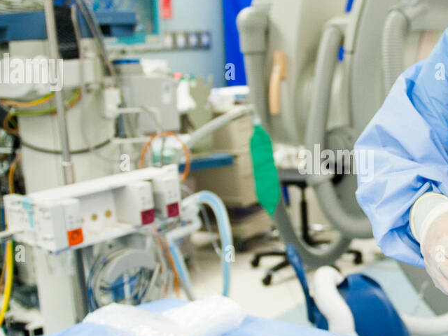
what depth is the sterile packaging at (171, 323) at
1.34 metres

